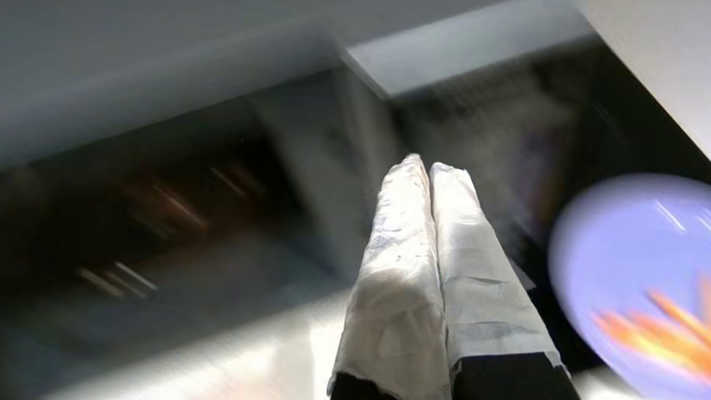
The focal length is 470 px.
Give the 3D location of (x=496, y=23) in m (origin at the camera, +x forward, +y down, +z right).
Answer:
(0.190, -0.073, 0.059)

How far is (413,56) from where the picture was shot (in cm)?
19.1

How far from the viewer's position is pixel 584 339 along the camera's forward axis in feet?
1.24

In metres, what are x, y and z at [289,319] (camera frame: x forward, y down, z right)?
(0.413, 0.104, -0.057)

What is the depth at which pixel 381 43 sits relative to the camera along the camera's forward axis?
190mm

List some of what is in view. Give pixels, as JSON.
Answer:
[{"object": "plate", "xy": [683, 291]}]

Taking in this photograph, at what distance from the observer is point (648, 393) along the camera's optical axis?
34.7cm

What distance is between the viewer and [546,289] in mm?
410

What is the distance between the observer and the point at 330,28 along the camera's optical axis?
0.20 metres

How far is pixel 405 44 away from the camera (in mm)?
191

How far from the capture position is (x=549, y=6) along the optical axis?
0.19 meters
